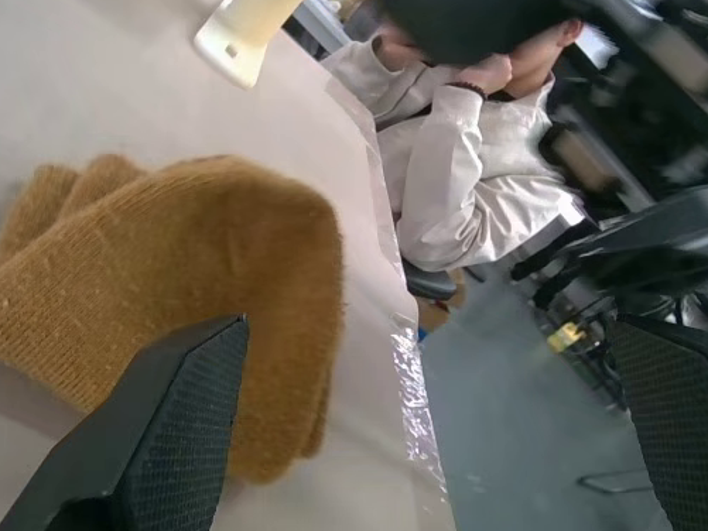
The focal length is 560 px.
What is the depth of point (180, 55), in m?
0.334
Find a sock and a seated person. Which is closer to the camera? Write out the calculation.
Sock: at (166, 276), depth ≈ 15.1 cm
Seated person: at (462, 134), depth ≈ 85.6 cm
Comparison: 15.1 < 85.6
Closer to the camera: sock
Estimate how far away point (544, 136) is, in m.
0.174
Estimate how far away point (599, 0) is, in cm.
14.8
